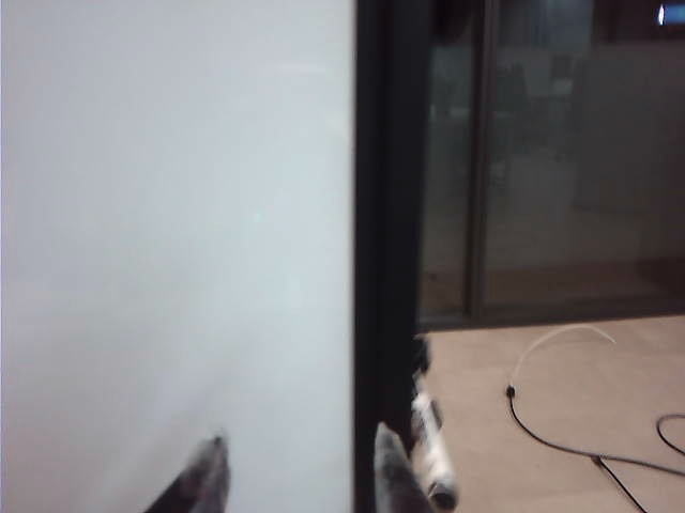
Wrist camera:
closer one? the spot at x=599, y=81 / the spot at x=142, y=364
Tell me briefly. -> I'd say the spot at x=142, y=364.
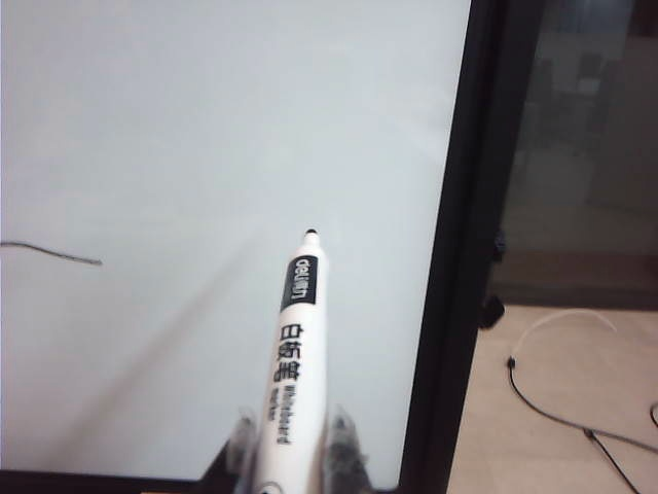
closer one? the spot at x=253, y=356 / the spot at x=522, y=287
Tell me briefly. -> I'd say the spot at x=253, y=356.
